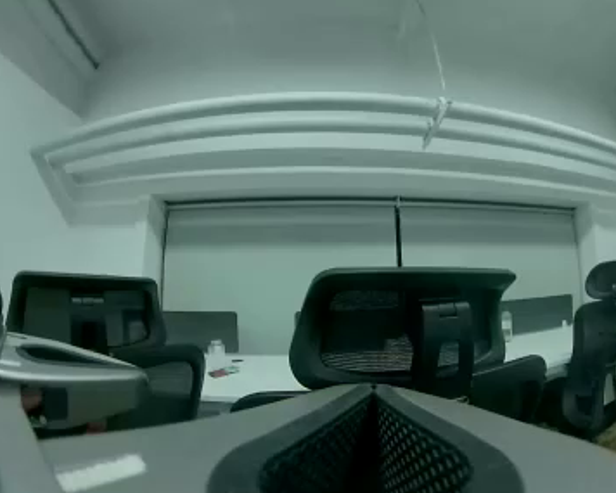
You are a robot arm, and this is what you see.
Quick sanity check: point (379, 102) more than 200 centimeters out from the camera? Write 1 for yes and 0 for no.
0
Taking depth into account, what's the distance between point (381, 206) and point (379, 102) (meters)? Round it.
about 0.79 meters
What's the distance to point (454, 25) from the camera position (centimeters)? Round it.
about 150 centimeters
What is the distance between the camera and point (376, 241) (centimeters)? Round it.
about 176 centimeters
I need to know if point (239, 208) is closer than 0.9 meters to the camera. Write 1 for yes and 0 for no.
0
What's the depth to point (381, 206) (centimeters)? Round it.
about 179 centimeters
